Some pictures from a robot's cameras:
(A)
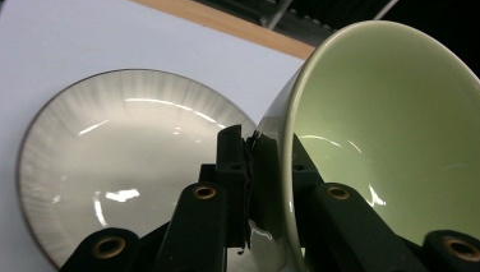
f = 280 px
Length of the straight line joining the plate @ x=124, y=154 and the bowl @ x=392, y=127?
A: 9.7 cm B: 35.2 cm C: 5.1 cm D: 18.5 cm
D
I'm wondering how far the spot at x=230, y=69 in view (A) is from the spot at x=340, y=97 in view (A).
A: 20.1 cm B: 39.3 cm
A
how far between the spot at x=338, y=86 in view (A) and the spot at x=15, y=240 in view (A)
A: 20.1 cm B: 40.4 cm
A
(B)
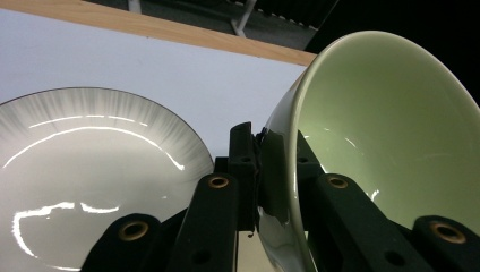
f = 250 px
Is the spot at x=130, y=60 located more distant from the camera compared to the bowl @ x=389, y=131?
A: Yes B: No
A
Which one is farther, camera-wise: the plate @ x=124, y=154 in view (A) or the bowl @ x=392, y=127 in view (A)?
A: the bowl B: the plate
B
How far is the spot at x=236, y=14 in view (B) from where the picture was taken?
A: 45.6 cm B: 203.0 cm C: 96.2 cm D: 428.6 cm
B
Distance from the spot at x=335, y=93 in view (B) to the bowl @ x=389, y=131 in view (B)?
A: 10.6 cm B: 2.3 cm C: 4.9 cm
C
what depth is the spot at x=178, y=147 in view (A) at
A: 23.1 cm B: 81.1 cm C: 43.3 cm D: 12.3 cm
A
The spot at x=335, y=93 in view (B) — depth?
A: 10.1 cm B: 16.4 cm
B
